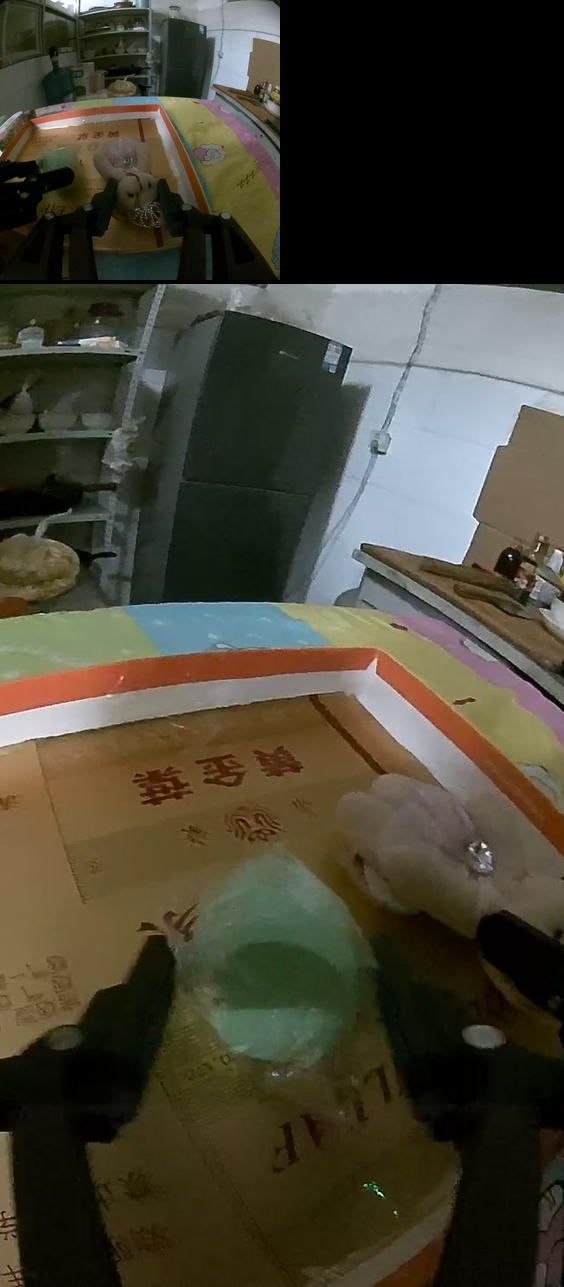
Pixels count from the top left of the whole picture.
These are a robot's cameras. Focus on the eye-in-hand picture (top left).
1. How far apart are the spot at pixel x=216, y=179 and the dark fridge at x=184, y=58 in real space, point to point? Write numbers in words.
one thousand eight hundred twenty-four millimetres
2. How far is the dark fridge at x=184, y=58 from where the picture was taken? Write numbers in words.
one thousand four hundred seventy-five millimetres
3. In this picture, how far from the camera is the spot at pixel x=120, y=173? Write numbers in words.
one hundred eighteen millimetres
